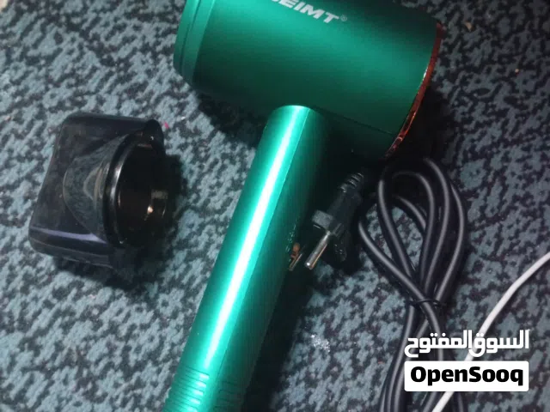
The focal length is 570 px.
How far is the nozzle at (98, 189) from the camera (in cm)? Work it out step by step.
Edges: (100, 114), (100, 266)
Real size ≈ 7.8 cm
Size in pixels = 266 - 114 = 152 px
Depth = focal length * real size / size in pixels = 570 * 7.8 / 152 = 29.2 cm
